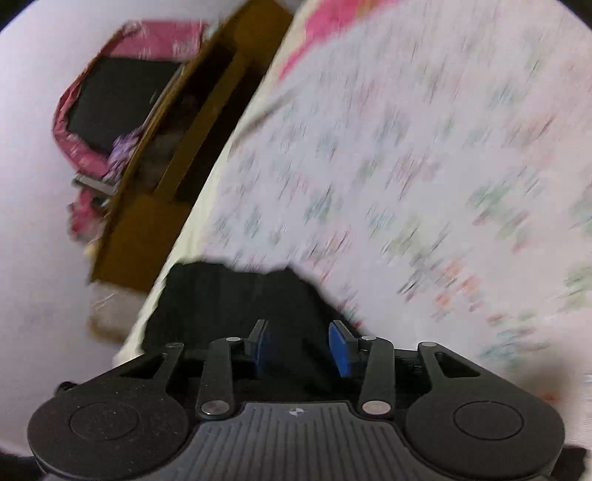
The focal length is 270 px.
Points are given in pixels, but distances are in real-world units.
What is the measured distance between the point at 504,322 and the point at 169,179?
92.3 cm

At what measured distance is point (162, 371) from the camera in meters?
0.07

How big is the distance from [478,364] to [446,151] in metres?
0.17

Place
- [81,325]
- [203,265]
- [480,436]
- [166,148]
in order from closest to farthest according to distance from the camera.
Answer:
[480,436] < [203,265] < [166,148] < [81,325]

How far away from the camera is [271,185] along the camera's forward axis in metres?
0.37

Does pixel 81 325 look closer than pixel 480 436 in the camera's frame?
No

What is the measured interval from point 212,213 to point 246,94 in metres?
0.71

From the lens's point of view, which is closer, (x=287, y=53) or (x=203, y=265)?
(x=203, y=265)

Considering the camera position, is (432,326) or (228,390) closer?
(228,390)

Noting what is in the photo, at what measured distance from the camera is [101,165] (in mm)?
851

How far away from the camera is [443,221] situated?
0.596ft

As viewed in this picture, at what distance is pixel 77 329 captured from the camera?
39.48 inches

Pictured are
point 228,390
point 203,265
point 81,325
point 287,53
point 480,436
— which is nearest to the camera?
point 480,436

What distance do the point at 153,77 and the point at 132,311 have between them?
1.08 m

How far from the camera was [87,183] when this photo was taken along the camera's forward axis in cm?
73.3

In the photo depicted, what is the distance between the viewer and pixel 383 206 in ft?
0.74

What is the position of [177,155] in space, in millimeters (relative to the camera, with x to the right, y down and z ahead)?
(-394, -341, 794)

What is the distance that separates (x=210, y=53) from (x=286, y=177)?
82.6 centimetres

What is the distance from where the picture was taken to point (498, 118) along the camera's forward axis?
0.16 meters

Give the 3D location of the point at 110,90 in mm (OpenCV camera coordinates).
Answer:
(-811, -729, 808)

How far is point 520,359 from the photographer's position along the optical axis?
0.12 meters

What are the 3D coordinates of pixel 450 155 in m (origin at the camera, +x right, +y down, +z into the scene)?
(0.126, -0.085, 0.189)

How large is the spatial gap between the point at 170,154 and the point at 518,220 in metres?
0.93
